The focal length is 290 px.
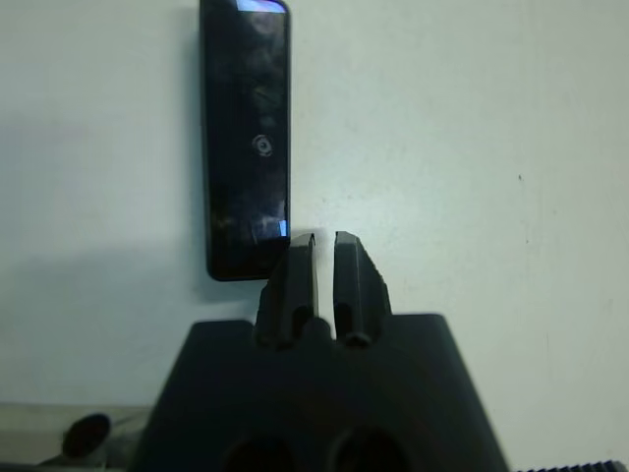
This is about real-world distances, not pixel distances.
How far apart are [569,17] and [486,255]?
0.506ft

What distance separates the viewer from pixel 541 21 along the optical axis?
6.25 inches

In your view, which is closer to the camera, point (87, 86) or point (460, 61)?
point (87, 86)

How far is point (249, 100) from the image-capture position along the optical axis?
10.0 centimetres

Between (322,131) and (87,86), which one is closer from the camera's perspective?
(87,86)

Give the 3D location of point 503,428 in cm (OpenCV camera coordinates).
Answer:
(11.9, 11.7, 19.3)

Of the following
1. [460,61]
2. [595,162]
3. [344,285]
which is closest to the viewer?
[344,285]

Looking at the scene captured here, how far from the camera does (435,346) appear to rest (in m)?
0.057

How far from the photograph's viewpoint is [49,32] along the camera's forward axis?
84 mm

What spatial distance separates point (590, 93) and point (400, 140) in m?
0.153

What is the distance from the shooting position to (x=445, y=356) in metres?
0.055

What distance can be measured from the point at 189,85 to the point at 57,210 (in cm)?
5.9

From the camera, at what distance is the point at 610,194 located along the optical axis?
0.205 metres

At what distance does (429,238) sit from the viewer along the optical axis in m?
0.149

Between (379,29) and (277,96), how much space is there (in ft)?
0.200

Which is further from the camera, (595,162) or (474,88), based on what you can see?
(595,162)

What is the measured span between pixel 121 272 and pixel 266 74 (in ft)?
0.277

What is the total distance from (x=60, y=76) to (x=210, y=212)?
0.060 metres

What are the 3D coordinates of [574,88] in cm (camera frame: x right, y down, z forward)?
(15.4, -10.2, 17.6)

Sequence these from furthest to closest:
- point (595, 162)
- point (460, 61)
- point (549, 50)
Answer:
point (595, 162) → point (549, 50) → point (460, 61)

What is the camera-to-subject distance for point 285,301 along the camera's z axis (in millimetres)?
78

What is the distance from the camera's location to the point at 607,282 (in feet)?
0.715

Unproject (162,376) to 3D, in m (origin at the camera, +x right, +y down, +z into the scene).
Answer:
(-0.061, 0.047, 0.110)
